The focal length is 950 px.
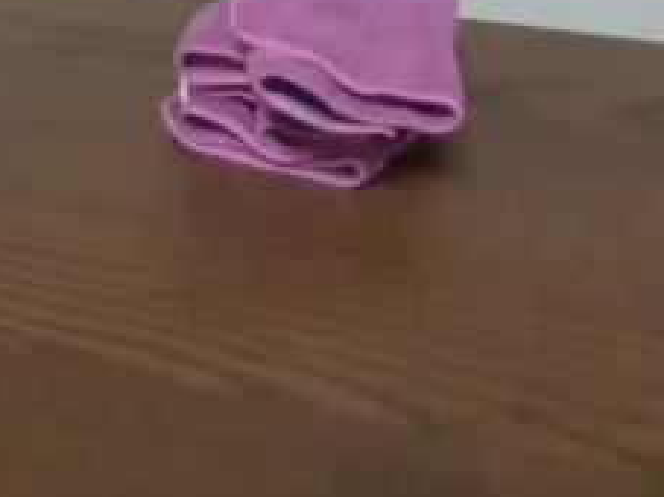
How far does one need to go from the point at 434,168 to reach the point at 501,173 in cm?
3.3

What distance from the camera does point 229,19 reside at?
416 mm

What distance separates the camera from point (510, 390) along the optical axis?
1.149ft

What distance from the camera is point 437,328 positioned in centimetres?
37.4

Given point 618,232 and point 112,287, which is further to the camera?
point 618,232

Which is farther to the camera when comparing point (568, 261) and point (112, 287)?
point (568, 261)

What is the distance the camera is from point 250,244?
0.411 meters

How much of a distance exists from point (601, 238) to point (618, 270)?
0.024 meters

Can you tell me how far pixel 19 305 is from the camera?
37.1 centimetres

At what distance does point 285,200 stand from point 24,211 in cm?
11.8

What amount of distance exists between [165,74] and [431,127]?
0.190 metres

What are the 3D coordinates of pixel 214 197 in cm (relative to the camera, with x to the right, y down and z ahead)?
(-5.5, -2.4, 43.9)

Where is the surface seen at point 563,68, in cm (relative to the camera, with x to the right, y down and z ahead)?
(13.6, -10.8, 56.8)

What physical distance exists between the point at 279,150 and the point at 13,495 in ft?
0.671

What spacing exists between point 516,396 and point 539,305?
0.054 metres

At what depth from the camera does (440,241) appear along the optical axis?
42.1 cm

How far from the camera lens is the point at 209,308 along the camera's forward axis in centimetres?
37.6

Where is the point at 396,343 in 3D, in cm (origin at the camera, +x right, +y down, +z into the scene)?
(2.3, 3.5, 36.7)

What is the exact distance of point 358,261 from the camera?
1.331ft

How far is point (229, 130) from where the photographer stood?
1.452ft
